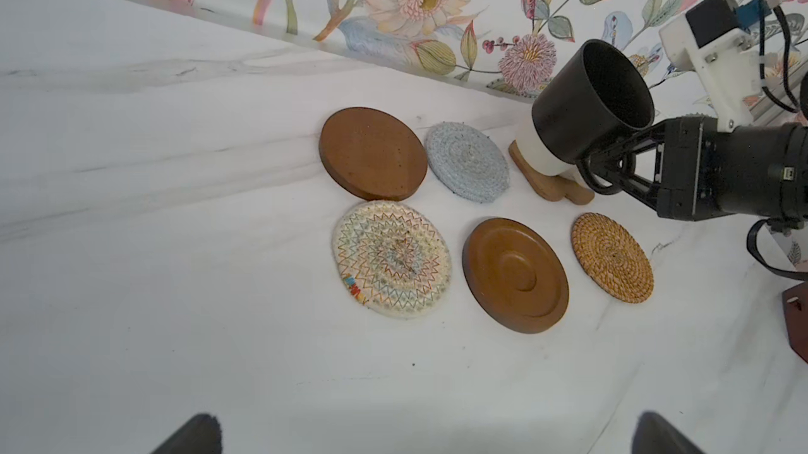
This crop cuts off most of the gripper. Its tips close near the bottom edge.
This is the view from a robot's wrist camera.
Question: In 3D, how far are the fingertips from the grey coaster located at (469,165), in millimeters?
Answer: The grey coaster located at (469,165) is 381 millimeters away.

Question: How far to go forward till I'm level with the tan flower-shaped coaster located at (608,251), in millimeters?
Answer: About 335 millimeters along the axis.

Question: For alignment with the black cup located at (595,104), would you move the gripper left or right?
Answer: I'm going with right.

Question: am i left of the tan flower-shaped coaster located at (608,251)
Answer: yes

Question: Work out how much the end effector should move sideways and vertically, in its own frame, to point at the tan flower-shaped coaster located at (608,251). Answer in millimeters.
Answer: To line the gripper up with the tan flower-shaped coaster located at (608,251) in its own frame, it should move 200 millimeters right and 175 millimeters down.

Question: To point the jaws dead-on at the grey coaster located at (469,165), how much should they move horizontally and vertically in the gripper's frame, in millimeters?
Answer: The alignment correction needed for the grey coaster located at (469,165) in the gripper frame is 45 millimeters right and 91 millimeters down.

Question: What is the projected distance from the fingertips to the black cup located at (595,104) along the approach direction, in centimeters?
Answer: 27.4 centimeters along the approach axis.

